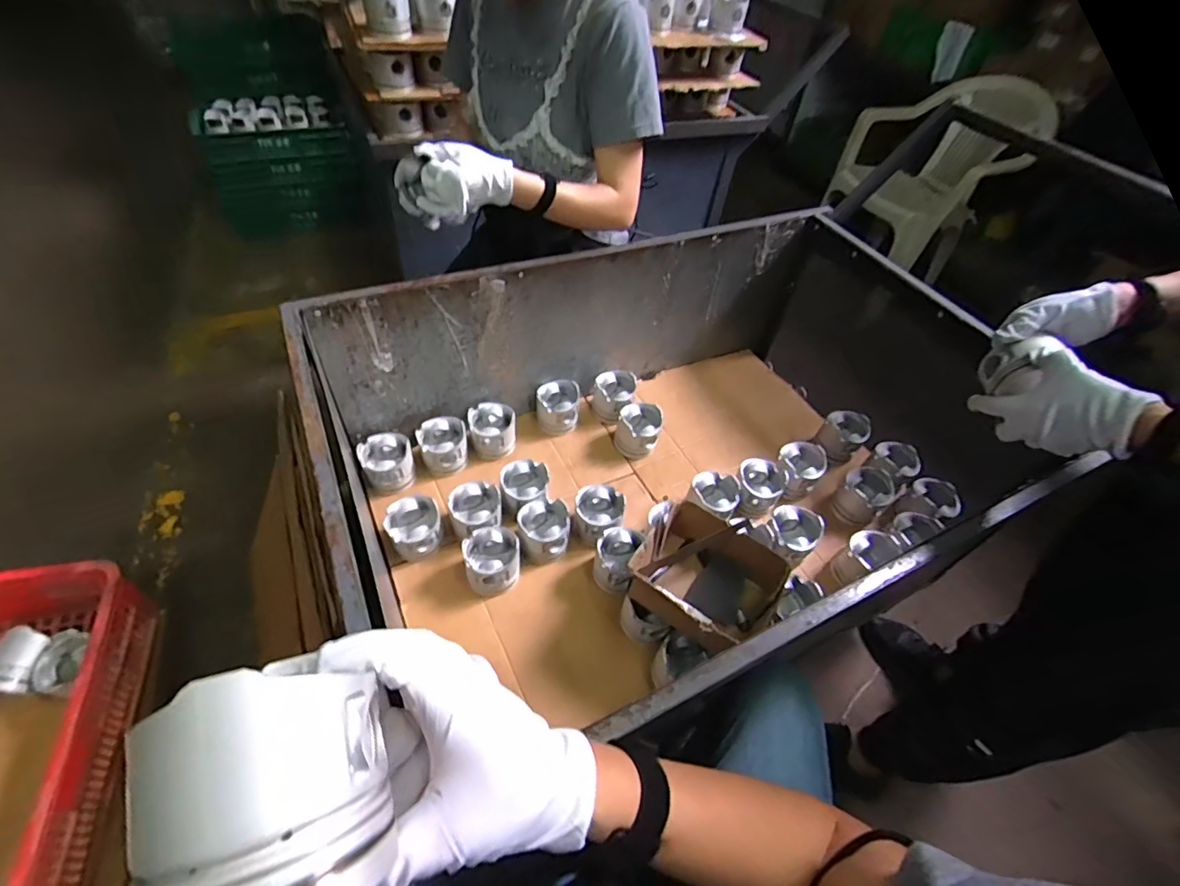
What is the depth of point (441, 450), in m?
1.022
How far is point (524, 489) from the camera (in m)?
0.976
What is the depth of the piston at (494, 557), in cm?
91.2
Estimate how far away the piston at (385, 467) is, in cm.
102.4
